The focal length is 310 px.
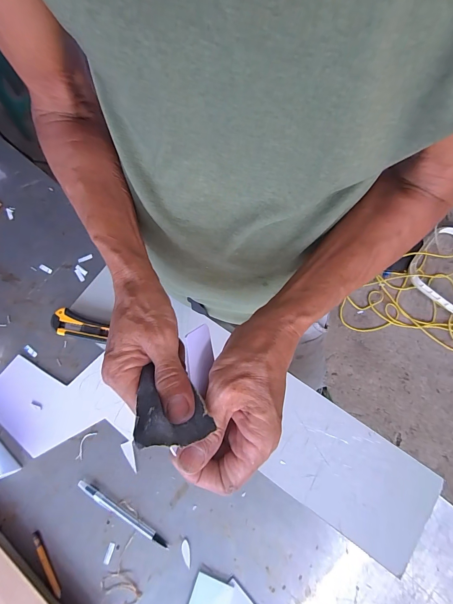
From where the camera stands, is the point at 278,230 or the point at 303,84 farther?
the point at 278,230

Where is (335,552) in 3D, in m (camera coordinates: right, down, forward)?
(0.145, 0.333, 0.413)

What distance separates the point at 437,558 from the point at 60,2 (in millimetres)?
675

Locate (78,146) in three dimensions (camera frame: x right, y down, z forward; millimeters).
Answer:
(-151, -158, 316)

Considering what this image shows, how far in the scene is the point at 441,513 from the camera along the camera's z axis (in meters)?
0.424

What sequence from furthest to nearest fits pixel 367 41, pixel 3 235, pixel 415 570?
pixel 3 235
pixel 415 570
pixel 367 41

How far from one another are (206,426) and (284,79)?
217 millimetres

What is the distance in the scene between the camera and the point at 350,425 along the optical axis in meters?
0.452

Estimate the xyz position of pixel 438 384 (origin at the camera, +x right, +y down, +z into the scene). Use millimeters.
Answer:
(814, 317, 1192)

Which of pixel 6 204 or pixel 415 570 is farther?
pixel 6 204

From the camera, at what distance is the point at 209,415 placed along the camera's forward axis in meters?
0.210

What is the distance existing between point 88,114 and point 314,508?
0.564m

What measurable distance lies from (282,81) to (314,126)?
0.035 metres

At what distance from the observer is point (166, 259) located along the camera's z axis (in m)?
0.333

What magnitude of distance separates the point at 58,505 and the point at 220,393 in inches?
15.80

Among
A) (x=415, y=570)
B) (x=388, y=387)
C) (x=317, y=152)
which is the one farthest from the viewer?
(x=388, y=387)

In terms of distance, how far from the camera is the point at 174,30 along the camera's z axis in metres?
0.169

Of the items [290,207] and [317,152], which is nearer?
[317,152]

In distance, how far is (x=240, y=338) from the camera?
0.233 metres

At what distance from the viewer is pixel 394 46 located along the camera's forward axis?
156mm

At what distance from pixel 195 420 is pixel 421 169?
280mm

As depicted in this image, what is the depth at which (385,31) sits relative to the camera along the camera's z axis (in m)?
0.149

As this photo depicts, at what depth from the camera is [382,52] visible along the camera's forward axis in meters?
0.157
